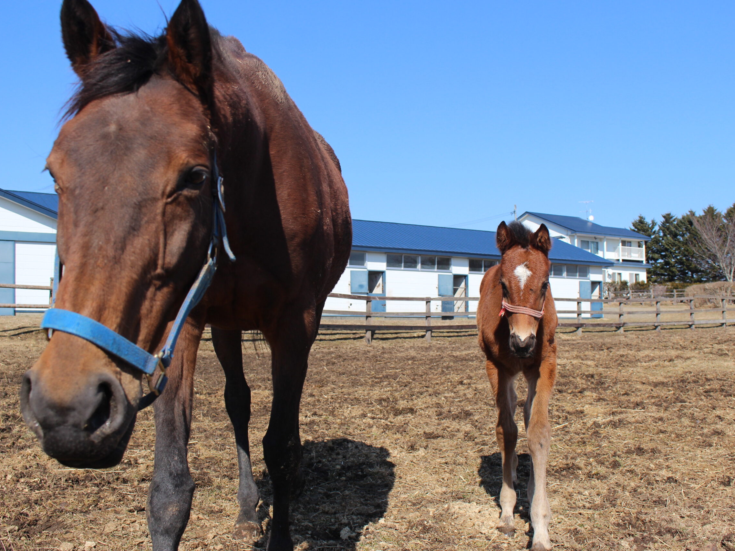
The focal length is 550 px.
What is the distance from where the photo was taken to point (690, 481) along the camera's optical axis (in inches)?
150

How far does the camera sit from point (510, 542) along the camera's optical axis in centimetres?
310

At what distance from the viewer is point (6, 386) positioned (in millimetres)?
6562

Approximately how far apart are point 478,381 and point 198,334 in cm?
614

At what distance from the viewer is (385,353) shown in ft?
38.2

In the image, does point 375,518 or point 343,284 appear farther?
point 343,284

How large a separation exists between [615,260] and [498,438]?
52648 millimetres

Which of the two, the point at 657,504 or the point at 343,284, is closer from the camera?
the point at 657,504

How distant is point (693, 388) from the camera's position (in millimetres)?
7174

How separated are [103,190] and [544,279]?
299cm

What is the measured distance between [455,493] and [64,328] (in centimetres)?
309

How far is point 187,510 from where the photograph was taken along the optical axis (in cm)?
218

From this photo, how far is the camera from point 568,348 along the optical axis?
12629mm

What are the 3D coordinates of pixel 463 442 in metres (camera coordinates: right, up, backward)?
(0.87, -1.51, -4.93)

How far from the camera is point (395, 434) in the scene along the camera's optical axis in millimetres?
5155

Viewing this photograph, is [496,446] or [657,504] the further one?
[496,446]

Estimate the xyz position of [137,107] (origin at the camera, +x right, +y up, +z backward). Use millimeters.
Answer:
(-658, 481, -1585)

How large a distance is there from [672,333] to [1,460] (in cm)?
1829

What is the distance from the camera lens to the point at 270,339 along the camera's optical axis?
264 cm

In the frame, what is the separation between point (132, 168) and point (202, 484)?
9.53 ft

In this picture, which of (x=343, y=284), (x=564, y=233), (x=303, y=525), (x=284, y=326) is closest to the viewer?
(x=284, y=326)

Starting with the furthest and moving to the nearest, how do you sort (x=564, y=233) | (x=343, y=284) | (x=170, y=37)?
(x=564, y=233) > (x=343, y=284) > (x=170, y=37)

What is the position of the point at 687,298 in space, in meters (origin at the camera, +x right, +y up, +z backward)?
(11.91, -0.86, -20.15)
